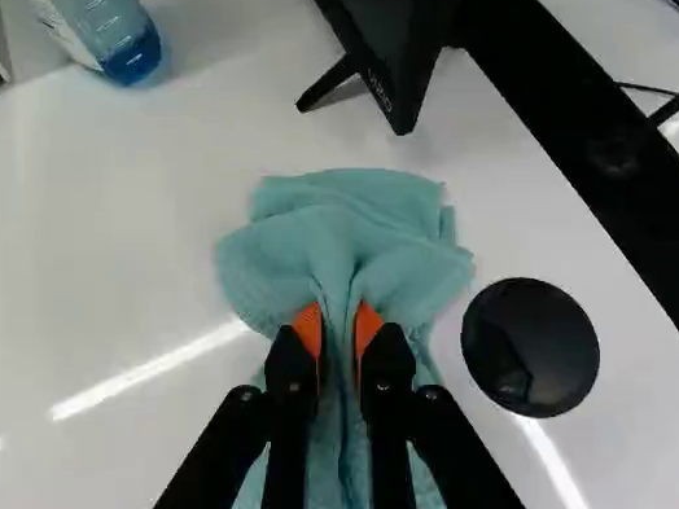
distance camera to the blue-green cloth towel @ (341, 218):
19 cm
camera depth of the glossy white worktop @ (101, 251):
23 cm
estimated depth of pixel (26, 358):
20 cm
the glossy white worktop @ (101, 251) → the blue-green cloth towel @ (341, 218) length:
18 cm
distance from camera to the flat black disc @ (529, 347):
20 cm
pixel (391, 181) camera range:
21 cm
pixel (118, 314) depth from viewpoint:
21 cm
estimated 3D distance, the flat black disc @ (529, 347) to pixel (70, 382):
31 cm
